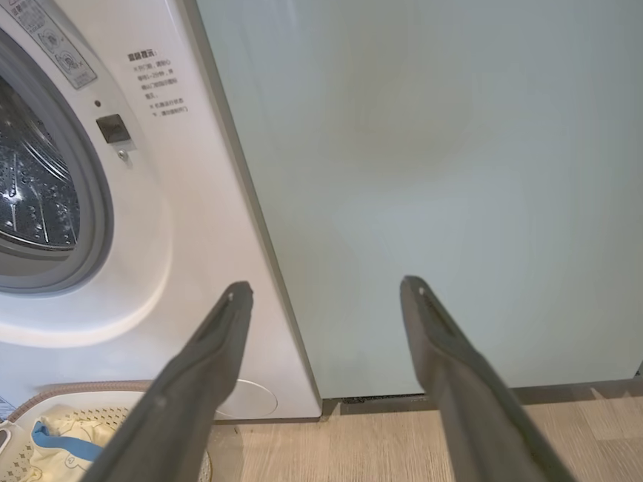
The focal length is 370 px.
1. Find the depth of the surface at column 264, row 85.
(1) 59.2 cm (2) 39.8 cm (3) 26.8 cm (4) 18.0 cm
3
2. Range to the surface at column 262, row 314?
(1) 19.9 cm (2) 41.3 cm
2
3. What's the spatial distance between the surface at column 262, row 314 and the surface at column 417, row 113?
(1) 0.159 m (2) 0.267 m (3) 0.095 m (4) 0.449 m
2
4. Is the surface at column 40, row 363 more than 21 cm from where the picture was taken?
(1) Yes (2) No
1
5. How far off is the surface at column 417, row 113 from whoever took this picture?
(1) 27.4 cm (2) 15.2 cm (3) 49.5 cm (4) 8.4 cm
1
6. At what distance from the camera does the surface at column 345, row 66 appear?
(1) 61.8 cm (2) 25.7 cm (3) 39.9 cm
2
